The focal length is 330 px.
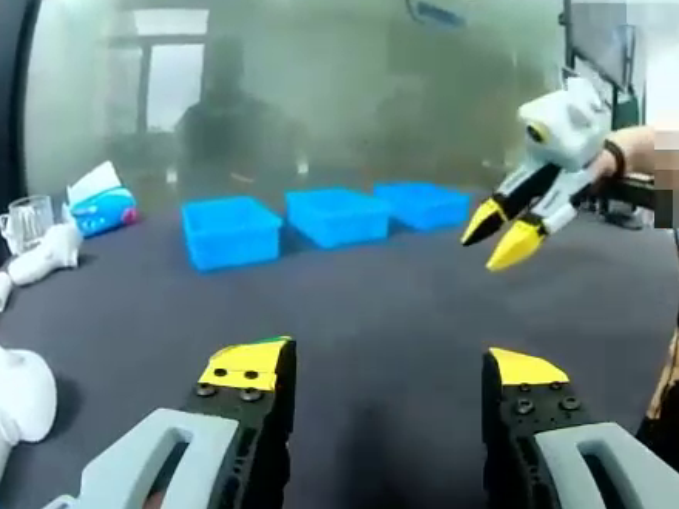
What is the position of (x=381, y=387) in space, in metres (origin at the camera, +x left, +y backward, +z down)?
(-0.026, -0.215, 0.094)

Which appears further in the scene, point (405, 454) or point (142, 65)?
point (142, 65)

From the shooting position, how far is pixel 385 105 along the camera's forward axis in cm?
75.2

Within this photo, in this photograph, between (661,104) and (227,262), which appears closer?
(227,262)

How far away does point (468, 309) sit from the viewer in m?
0.304

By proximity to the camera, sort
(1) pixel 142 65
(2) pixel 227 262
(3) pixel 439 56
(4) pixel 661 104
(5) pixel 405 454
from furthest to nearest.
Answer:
(4) pixel 661 104 > (3) pixel 439 56 > (1) pixel 142 65 > (2) pixel 227 262 > (5) pixel 405 454

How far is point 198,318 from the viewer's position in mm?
296

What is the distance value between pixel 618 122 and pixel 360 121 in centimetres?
123.3

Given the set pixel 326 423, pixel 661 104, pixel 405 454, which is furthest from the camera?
pixel 661 104

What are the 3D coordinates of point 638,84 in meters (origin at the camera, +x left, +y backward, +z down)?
(-1.268, -0.819, -0.705)

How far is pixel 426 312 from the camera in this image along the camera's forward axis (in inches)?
12.04

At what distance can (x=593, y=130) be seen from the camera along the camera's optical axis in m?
0.218

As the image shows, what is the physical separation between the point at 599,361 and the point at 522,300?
121 millimetres

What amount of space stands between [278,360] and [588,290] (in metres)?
0.374

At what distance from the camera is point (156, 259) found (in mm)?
421

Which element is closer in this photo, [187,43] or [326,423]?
[326,423]

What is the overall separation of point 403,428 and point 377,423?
16 millimetres

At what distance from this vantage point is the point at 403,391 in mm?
211

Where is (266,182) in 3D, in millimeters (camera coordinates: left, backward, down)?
(163, -696, -152)

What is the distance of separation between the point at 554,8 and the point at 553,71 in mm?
325

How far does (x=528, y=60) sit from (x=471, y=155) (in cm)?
49.6

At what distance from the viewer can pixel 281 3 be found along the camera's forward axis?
55.0 cm

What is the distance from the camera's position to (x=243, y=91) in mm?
599
